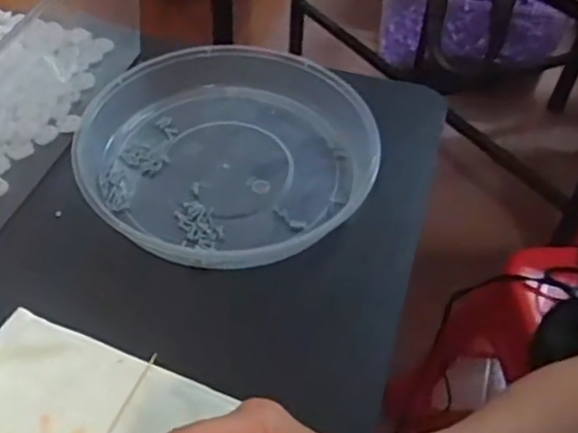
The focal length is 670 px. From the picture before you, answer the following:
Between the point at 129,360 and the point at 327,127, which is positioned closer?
the point at 129,360

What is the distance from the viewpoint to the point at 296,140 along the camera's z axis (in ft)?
1.90

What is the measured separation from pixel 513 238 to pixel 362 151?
109.4 centimetres

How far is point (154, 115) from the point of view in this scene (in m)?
0.58

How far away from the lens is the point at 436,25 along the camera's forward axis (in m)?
0.92

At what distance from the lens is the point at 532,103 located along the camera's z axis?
185.1 cm

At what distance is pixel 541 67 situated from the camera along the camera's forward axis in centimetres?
172.3

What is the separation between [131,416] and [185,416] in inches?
1.29

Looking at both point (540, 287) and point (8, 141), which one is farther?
point (540, 287)

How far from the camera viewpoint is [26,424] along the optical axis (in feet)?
1.32

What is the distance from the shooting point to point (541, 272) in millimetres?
851

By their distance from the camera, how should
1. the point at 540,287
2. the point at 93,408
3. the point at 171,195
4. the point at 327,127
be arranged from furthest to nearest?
the point at 540,287
the point at 327,127
the point at 171,195
the point at 93,408

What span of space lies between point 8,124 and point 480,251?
1.19 meters

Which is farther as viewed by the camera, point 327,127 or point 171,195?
point 327,127

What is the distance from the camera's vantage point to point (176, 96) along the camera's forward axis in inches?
23.34

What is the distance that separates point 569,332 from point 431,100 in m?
0.34

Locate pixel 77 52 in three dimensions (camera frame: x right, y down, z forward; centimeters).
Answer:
(-21.2, -16.4, 64.4)

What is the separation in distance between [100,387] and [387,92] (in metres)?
0.33

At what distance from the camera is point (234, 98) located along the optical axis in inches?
24.08

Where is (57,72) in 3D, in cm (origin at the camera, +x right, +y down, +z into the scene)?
(-22.3, -13.8, 61.8)

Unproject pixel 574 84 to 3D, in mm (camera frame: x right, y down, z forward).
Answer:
(703, -336, 1796)

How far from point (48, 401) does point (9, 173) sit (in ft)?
0.70

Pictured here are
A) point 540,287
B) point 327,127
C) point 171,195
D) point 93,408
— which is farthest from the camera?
point 540,287
